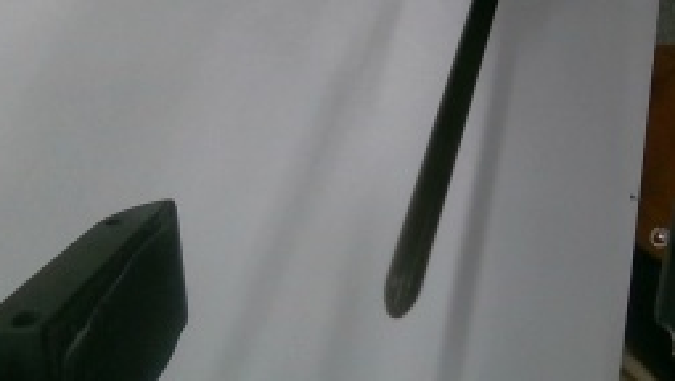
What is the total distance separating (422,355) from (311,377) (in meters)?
0.036

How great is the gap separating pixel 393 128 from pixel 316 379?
9.5 centimetres

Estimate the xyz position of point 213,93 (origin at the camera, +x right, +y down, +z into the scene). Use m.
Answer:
(-0.048, -0.037, 0.225)

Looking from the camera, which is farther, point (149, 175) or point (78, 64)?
point (78, 64)

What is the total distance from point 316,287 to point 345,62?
0.304ft

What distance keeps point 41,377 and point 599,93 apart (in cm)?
21.8

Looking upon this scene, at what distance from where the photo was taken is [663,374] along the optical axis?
27.8 centimetres

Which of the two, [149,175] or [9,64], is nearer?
[149,175]

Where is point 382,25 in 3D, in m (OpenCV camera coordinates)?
(0.019, -0.069, 0.239)

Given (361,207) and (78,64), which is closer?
(361,207)

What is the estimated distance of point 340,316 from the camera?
18.9 cm

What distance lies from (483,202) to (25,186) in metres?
0.164

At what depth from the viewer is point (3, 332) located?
62mm

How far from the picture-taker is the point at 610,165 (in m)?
0.210

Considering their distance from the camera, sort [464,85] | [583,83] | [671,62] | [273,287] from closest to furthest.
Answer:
[464,85] < [273,287] < [583,83] < [671,62]

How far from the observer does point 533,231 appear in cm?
20.0

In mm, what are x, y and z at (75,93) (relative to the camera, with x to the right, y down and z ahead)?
(-101, -37, 225)

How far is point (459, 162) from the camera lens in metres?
0.212

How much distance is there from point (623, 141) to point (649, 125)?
0.369 feet

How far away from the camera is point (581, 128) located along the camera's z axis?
217 millimetres

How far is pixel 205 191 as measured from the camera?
20.8 cm

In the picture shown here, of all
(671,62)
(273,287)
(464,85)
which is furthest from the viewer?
(671,62)

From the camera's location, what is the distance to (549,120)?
0.717ft
